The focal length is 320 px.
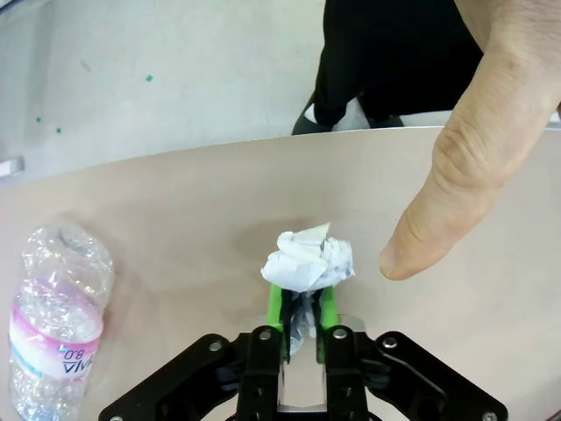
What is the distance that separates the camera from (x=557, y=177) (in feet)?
0.556

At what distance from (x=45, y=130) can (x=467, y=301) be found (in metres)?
1.385

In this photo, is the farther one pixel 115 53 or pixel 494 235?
pixel 115 53

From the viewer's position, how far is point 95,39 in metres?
0.955

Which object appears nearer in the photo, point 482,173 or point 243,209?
point 482,173

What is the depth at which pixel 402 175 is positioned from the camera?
16.6 centimetres

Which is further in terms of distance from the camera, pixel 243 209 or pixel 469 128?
pixel 243 209

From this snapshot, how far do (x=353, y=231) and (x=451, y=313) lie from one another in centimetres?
8.6

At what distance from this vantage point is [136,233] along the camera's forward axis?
0.534 feet

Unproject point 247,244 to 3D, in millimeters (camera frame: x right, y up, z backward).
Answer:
(-19, -15, -165)

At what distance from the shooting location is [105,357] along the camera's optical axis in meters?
0.168

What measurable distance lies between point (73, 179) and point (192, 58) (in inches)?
39.00

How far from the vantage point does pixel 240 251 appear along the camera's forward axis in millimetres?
165

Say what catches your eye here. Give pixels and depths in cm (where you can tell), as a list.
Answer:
- clear plastic bottle (56, 324)
- white paper wad (307, 260): 12.8 cm

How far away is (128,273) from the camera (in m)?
0.164

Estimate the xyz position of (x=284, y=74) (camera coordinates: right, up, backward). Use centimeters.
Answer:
(0.0, 47.3, -99.5)

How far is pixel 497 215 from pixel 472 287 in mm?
48

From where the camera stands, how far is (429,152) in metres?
0.165
